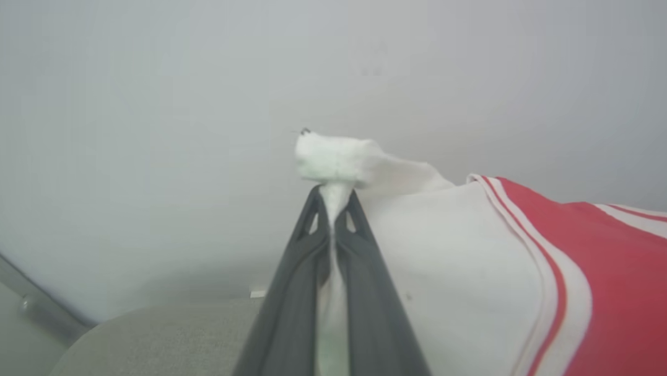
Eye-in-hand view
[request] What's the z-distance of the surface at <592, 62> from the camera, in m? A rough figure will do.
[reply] Maybe 0.33 metres.
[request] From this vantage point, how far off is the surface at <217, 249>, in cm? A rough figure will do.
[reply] 56 centimetres, roughly.
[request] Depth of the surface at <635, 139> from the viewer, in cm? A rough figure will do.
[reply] The surface at <635, 139> sits about 39 centimetres away.
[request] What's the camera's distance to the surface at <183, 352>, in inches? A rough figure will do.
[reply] The surface at <183, 352> sits about 15 inches away.
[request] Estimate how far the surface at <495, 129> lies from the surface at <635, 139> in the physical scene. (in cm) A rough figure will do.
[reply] Roughly 21 centimetres.
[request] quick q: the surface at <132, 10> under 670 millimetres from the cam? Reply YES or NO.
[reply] YES
